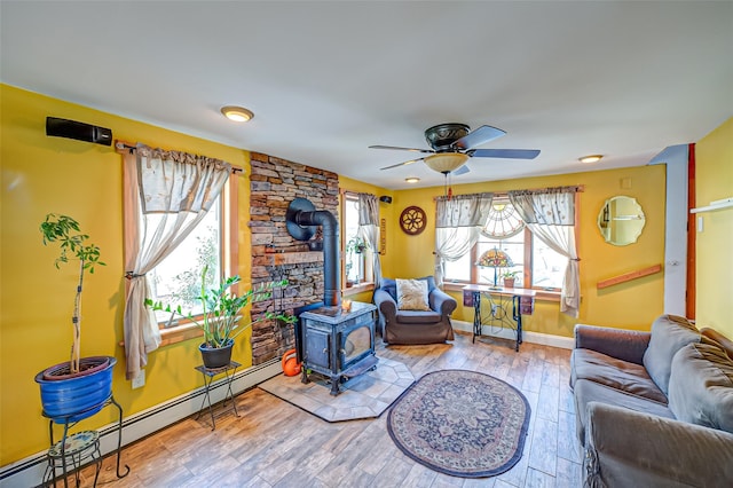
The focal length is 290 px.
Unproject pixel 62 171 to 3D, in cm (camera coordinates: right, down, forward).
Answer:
(-203, -49, 194)

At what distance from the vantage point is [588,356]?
2.64m

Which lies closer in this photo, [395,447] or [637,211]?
[395,447]

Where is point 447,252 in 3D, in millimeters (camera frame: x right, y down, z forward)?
(1366, 145, 4918)

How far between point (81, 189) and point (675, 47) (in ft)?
11.6

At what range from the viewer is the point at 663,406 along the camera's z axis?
1.97 meters

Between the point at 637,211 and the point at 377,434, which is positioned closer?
the point at 377,434

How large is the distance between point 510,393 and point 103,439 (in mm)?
3407

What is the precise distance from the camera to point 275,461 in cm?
204

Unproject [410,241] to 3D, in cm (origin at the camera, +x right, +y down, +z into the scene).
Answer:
(82, -5, 541)

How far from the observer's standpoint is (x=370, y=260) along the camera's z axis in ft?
16.1

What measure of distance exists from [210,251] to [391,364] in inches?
94.7

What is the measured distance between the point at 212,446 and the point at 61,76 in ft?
8.53

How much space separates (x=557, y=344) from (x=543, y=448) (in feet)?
7.95

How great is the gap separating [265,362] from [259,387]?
25 centimetres

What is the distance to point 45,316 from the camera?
188 cm

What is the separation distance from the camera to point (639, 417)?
4.77 feet

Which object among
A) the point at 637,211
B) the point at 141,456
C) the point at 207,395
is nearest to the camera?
the point at 141,456

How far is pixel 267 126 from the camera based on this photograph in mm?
2363

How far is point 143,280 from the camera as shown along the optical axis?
2.24 meters

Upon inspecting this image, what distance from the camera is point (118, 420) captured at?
2.19m

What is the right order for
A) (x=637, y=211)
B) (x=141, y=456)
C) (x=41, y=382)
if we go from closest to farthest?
1. (x=41, y=382)
2. (x=141, y=456)
3. (x=637, y=211)

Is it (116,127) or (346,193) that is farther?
(346,193)
